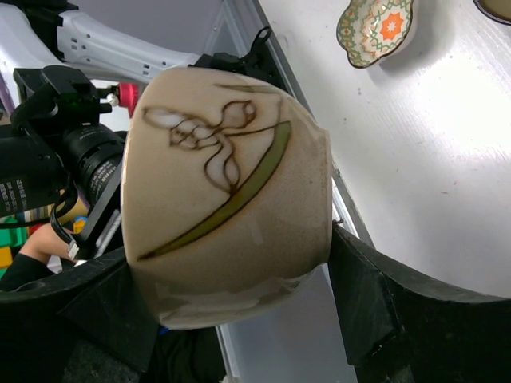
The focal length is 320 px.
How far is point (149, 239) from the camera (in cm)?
9.3
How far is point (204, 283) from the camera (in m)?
0.098
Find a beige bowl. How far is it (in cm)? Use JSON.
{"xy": [226, 195], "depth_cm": 9.6}
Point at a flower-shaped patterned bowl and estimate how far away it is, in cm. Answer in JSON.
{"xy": [375, 28], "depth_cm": 36.7}
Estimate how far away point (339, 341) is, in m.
0.451
